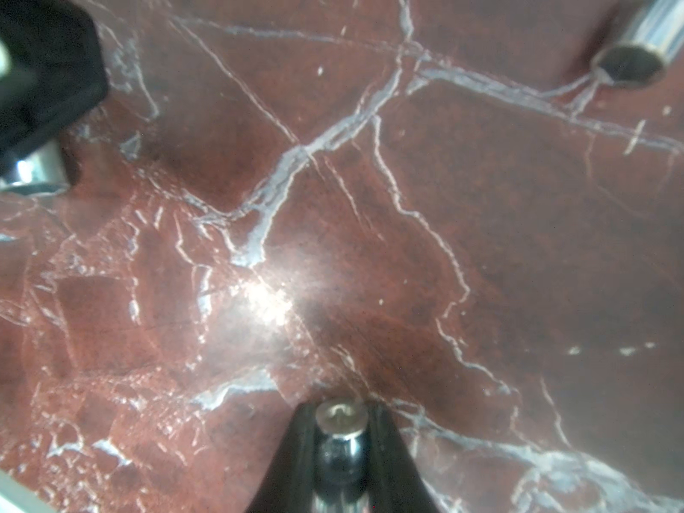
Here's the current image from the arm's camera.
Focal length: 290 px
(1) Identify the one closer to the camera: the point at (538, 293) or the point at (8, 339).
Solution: the point at (538, 293)
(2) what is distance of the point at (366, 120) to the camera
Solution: around 9.3 cm
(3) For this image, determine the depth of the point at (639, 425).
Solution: around 9.1 cm
